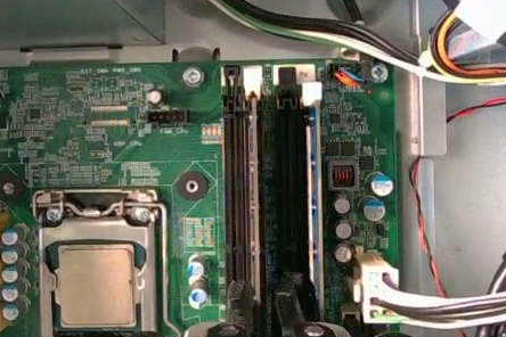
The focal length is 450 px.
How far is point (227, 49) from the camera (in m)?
0.189
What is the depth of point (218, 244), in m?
0.179
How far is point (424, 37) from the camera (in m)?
0.182
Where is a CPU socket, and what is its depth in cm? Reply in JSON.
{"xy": [94, 282], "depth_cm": 17.6}
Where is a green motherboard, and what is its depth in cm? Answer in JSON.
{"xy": [98, 141], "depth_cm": 18.2}
